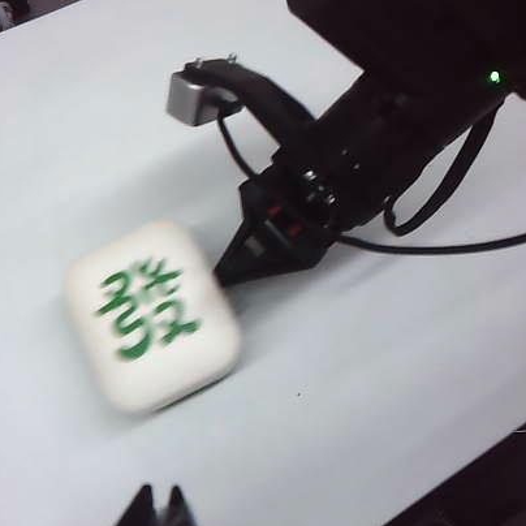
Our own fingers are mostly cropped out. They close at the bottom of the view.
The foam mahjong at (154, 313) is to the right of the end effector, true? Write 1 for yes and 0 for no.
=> 0
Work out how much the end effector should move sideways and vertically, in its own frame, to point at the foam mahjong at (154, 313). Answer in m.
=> left: 0.03 m and down: 0.10 m
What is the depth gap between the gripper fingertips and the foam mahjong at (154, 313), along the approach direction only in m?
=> 0.22 m
